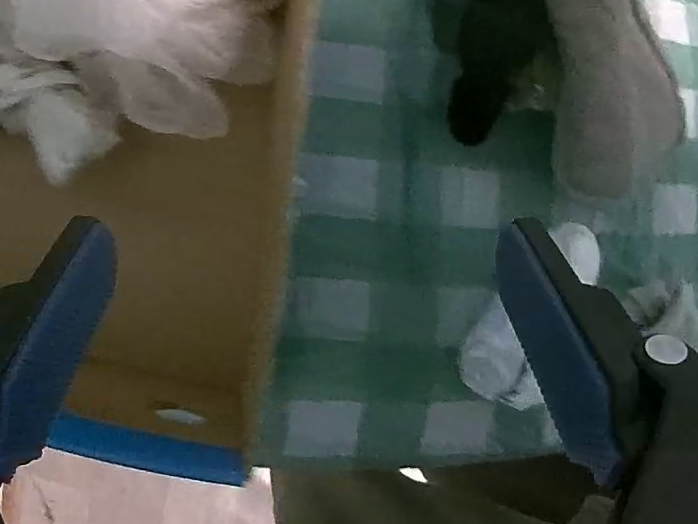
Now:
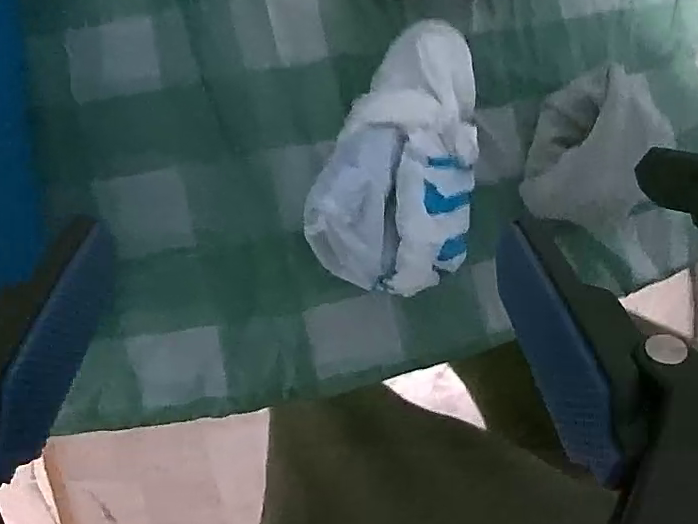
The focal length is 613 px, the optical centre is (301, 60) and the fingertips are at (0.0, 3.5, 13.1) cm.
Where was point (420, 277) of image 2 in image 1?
[532, 398]
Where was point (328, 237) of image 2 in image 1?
[482, 361]
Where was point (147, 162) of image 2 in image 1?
[347, 272]
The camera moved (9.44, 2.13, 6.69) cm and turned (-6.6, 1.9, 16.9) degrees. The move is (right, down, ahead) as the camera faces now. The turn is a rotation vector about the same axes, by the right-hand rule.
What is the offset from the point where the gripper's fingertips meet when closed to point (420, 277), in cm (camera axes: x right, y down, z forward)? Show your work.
In image 1: (532, 398)
Lens distortion: too large to triangulate
Depth ≈ 18.1 cm
Right of the camera ≈ 3.7 cm
Down from the camera ≈ 6.8 cm
Offset = (right, down, depth) − fingertips = (3.7, 6.8, 18.1) − (0.0, 3.5, 13.1) = (3.7, 3.3, 5.0) cm
Would the fingertips close on that exact spot? no
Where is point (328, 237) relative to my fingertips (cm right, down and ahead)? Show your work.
In image 1: (482, 361)
Lens distortion: too large to triangulate
Depth ≈ 18.5 cm
Right of the camera ≈ 0.8 cm
Down from the camera ≈ 5.5 cm
Offset = (right, down, depth) − fingertips = (0.8, 5.5, 18.5) − (0.0, 3.5, 13.1) = (0.8, 2.0, 5.4) cm
Would the fingertips close on that exact spot? no
